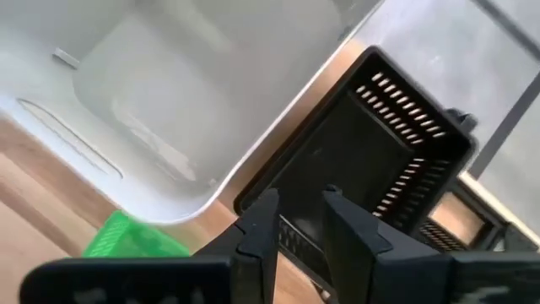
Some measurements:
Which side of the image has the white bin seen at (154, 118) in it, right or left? Left
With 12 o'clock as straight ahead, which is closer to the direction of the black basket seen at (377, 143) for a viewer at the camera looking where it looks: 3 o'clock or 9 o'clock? 3 o'clock
